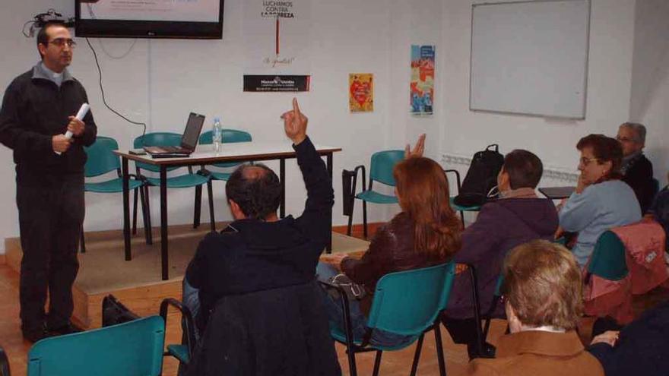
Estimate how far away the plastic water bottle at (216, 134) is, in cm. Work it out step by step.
Opposite edges: (216, 118), (217, 151)
Actual span ≈ 23.5 cm
Span in pixels = √((217 - 216)² + (151 - 118)²) = 33 px
Focal length ≈ 870 px
Distance from the camera = focal length · actual span / span in pixels = 870 · 23.5 / 33 = 619.5 cm
